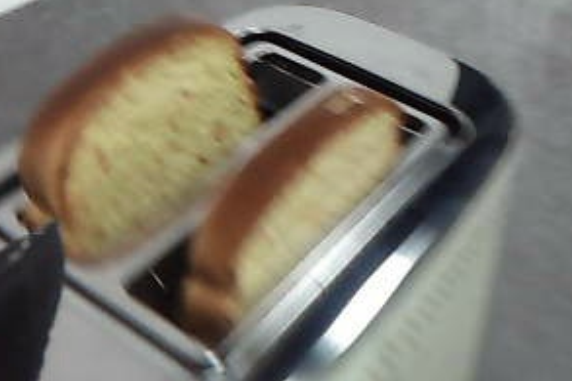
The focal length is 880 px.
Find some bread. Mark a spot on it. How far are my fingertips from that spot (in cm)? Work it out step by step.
Where the fingertips would meet: at (364, 250), depth: about 13.3 cm
Bread: at (127, 139), depth: about 32.3 cm
Forward = object depth - fingertip depth = 32.3 - 13.3 = 19.0 cm
Right of the fingertips: about -8.6 cm
Down from the fingertips: about -0.2 cm
Total distance = sqrt(forward^2 + right^2 + down^2) = sqrt(19.0^2 + (-8.6)^2 + (-0.2)^2) = 20.9 cm
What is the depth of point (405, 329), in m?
0.325
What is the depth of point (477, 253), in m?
0.383
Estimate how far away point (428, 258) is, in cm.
32.0
